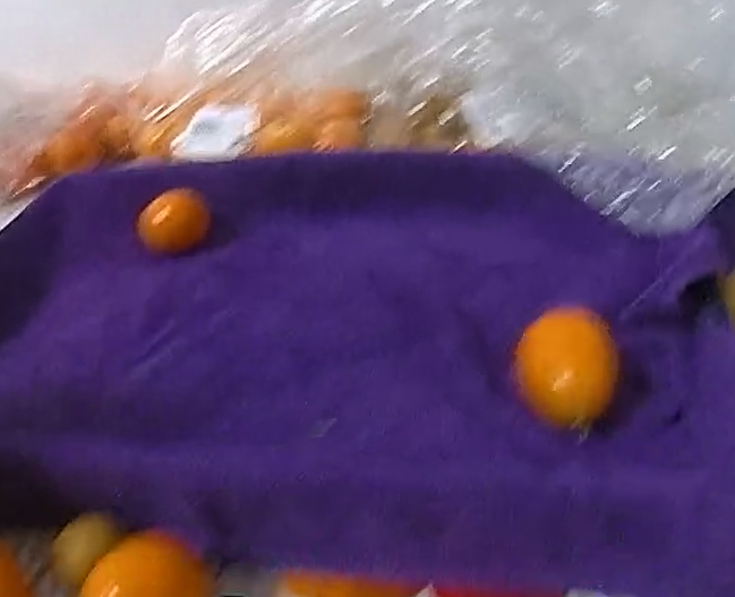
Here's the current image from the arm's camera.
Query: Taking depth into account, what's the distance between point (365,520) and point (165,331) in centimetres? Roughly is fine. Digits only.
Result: 15
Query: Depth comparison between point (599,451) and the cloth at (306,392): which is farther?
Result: cloth at (306,392)
